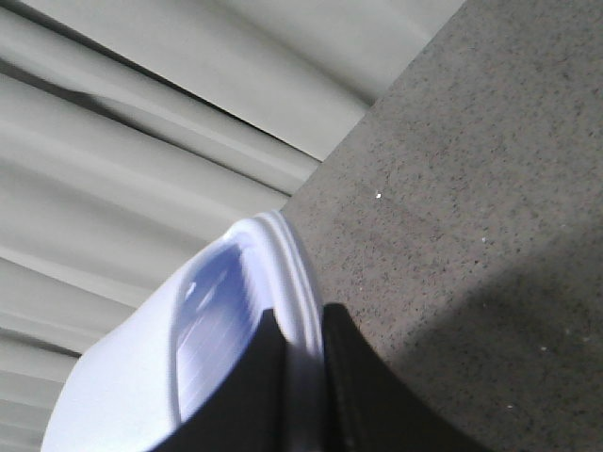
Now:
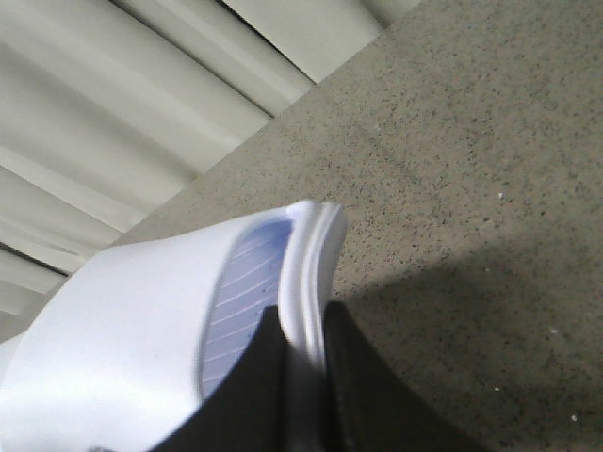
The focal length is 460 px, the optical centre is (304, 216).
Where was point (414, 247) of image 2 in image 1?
[424, 294]
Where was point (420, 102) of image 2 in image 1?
[408, 167]
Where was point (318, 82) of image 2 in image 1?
[323, 160]
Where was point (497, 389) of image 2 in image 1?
[509, 406]
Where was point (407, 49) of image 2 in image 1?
[390, 123]
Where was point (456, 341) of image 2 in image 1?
[471, 371]
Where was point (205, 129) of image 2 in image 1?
[233, 218]
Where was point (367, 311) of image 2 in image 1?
[397, 358]
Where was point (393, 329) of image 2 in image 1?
[420, 370]
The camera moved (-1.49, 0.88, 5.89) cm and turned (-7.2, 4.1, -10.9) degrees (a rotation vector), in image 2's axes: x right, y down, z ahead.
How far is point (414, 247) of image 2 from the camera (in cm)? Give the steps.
Same point in image 1: (424, 294)
Lens distortion: small
Without the rotation = (424, 294) rotated by (7.2, -4.1, 10.9) degrees = (377, 253)
Parallax in x = 377 − 414 = -37 px
Pixels from centre = 377 − 304 = 73 px
Depth = (focal length × move right − pixels from centre × move ahead) ÷ parallax = (460 × (-1.49) − 73 × 5.89) ÷ (-37) = (-685.4 − 429.97) ÷ (-37) = -1115.37 ÷ (-37) = 30.1 cm
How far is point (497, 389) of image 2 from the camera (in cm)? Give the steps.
Same point in image 1: (509, 406)
Lens distortion: small
Without the rotation = (509, 406) rotated by (7.2, -4.1, 10.9) degrees = (431, 367)
Parallax in x = 431 − 497 = -66 px
Pixels from centre = 431 − 304 = 127 px
Depth = (focal length × move right − pixels from centre × move ahead) ÷ parallax = (460 × (-1.49) − 127 × 5.89) ÷ (-66) = (-685.4 − 748.03) ÷ (-66) = -1433.43 ÷ (-66) = 21.7 cm
